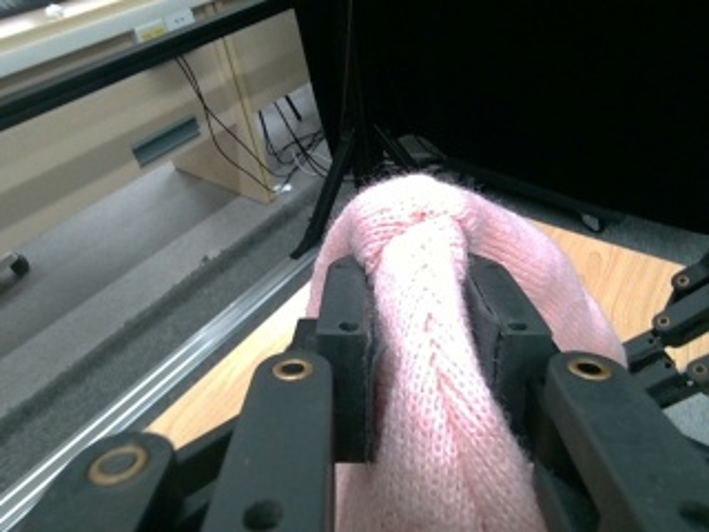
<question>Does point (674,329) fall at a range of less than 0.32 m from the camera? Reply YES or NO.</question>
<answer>YES</answer>
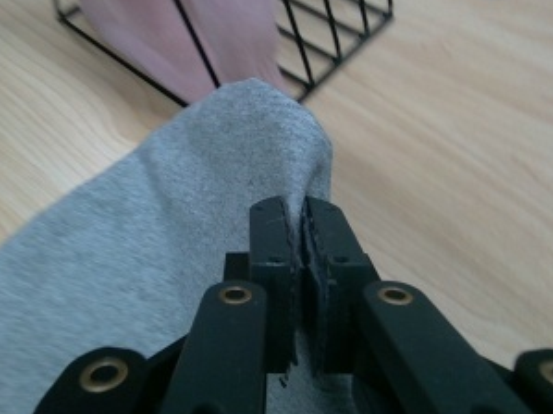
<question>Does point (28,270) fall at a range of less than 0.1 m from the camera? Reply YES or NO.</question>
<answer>NO</answer>
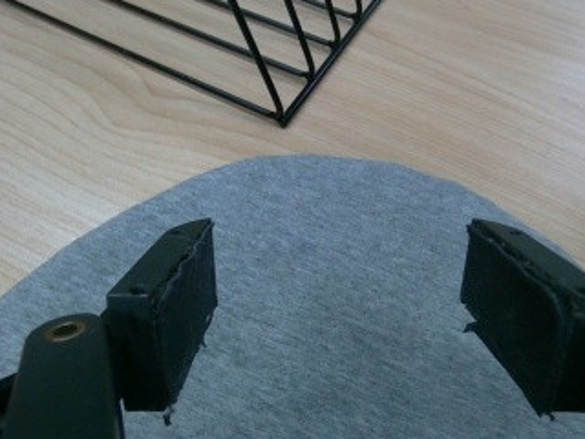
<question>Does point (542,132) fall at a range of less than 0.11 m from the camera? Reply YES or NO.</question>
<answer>NO</answer>
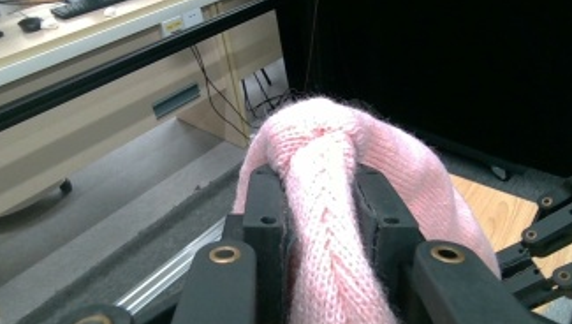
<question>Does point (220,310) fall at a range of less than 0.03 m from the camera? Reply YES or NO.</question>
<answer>NO</answer>
